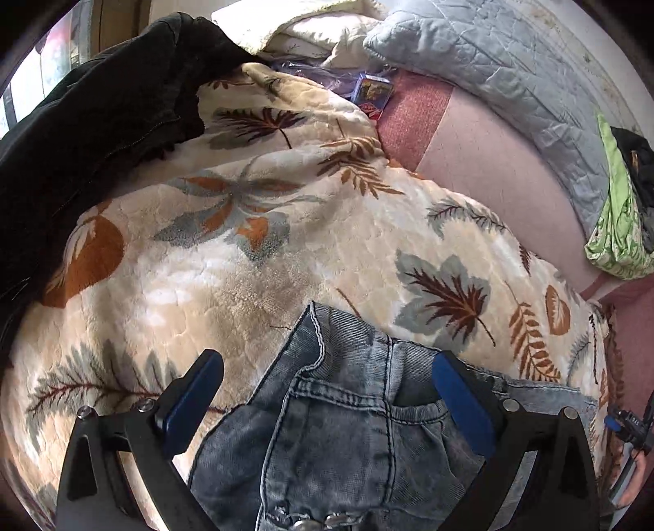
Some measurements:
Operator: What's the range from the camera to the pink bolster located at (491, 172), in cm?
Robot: About 35.1 cm.
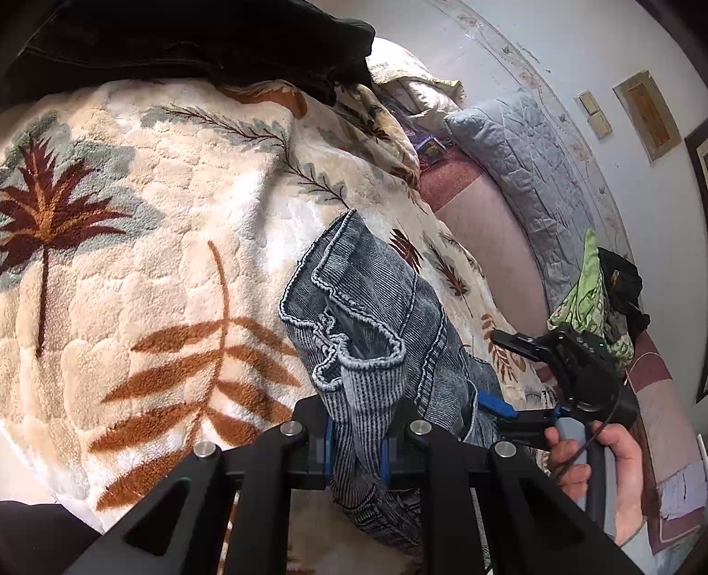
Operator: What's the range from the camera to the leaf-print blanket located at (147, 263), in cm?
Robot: About 10.2 cm.
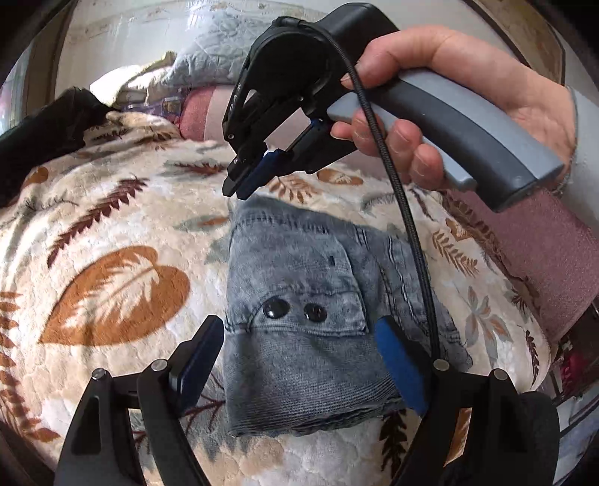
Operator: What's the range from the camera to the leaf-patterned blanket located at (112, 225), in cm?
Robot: About 20.9 cm.
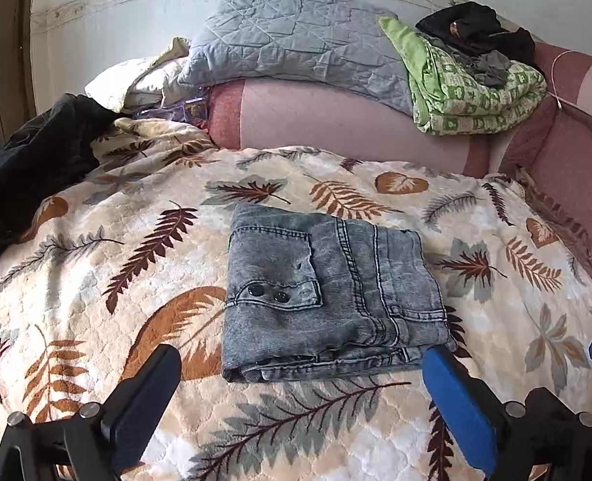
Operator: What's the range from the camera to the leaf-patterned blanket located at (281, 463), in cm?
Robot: About 18.3 cm.
